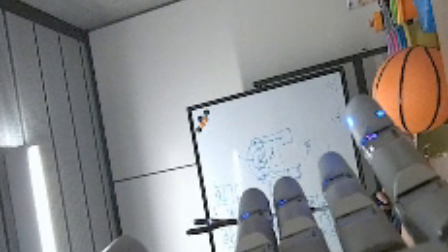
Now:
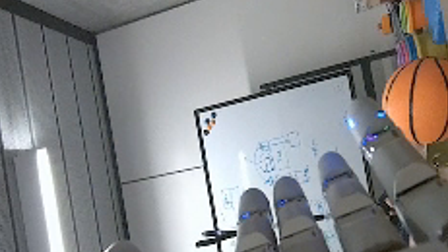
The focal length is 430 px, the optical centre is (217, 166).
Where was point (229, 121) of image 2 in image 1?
[222, 118]
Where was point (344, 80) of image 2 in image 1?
[336, 76]
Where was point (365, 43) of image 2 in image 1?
[357, 41]
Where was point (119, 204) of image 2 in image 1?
[111, 202]
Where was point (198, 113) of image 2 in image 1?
[191, 110]
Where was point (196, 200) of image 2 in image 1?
[190, 198]
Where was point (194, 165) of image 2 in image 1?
[187, 163]
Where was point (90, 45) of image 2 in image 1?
[82, 43]
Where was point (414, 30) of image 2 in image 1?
[404, 20]
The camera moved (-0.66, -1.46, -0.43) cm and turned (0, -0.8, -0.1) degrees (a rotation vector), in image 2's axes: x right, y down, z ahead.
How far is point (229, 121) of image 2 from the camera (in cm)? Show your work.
Same point in image 1: (222, 118)
Lens distortion: small
Without the rotation = (222, 118) rotated by (0, 0.8, 0.1) degrees = (228, 118)
Disparity in y = 118 - 121 = -3 px, too small to triangulate
Estimated depth ≈ 210.2 cm
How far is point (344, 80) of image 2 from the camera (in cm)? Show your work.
Same point in image 1: (336, 76)
Lens distortion: small, but non-square pixels can throw off triangulation
Estimated depth ≈ 190.7 cm
